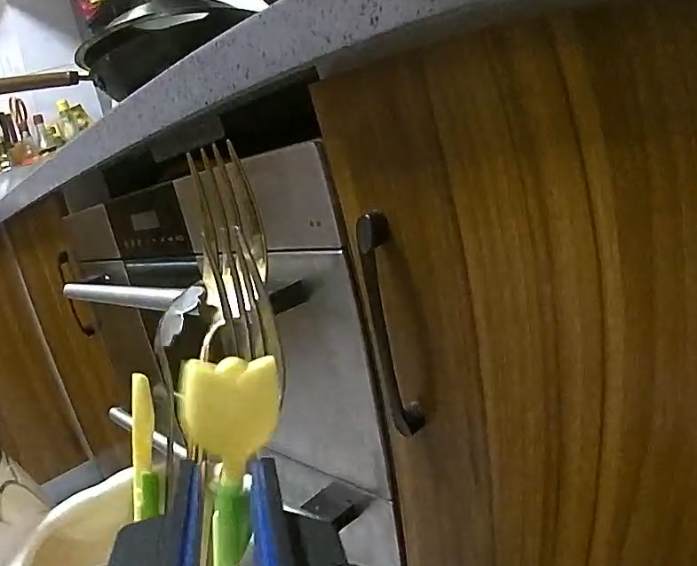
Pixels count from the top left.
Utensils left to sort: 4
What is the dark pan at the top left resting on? The dark pan is above the grey speckled countertop, on the side near the wall.
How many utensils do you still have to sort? 4 utensils
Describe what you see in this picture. I see a kitchen with wood-grain cabinets, a grey speckled counter and a built-in stainless oven, with forks and yellow and green utensils close to my gripper in the foreground.
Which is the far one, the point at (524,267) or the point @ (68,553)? The point at (524,267).
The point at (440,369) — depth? 34.7cm.
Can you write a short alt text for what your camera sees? A gripper holds up a yellow and green utensil among metal forks in front of a kitchen oven and wooden cabinets.
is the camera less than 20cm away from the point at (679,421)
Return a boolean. False
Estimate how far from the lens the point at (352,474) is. 45.5cm.
